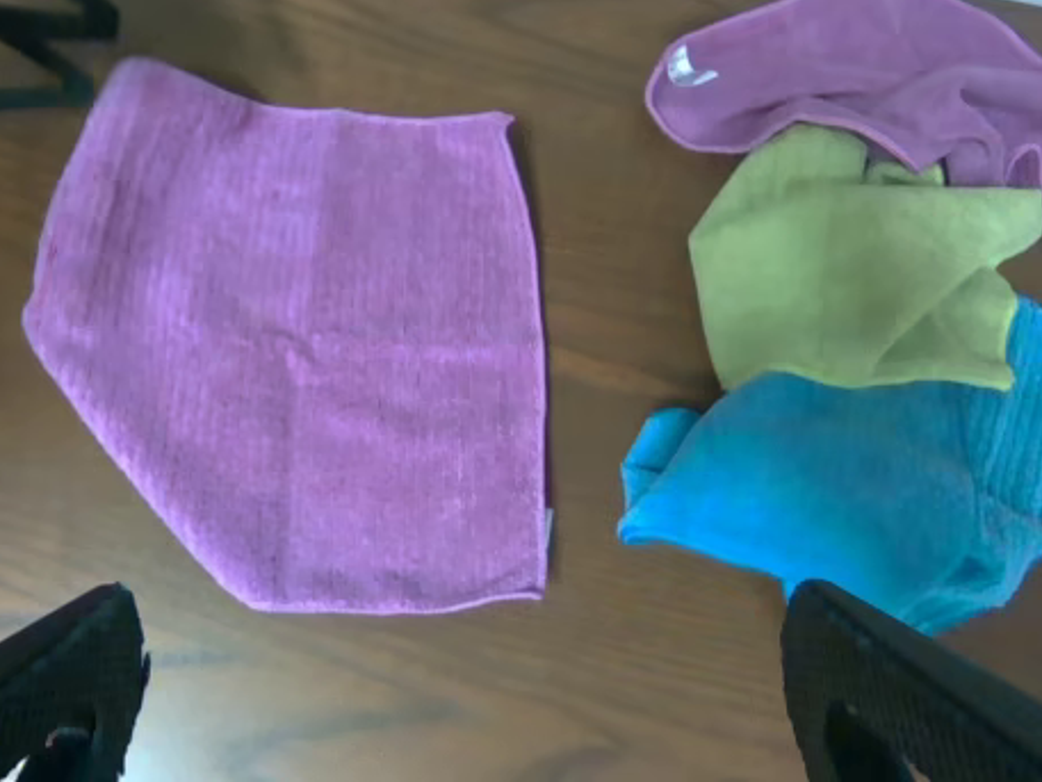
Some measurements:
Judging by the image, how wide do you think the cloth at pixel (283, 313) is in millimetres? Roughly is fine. ~282 millimeters
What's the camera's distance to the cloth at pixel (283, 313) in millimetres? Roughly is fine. ~425 millimeters
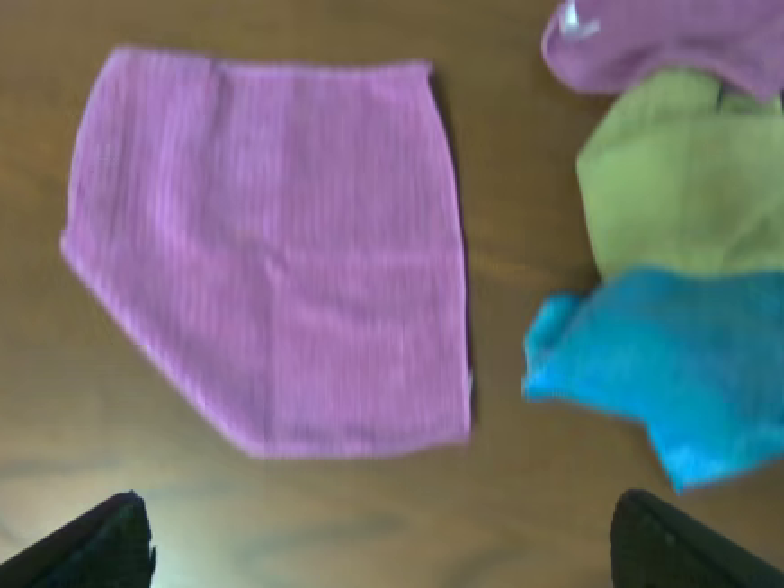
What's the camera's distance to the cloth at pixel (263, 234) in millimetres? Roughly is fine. ~433 millimeters
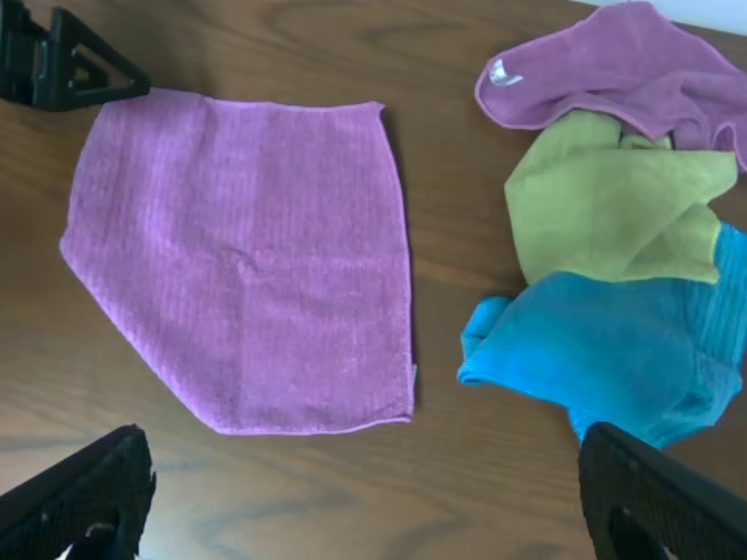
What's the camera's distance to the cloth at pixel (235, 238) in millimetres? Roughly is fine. ~435 millimeters
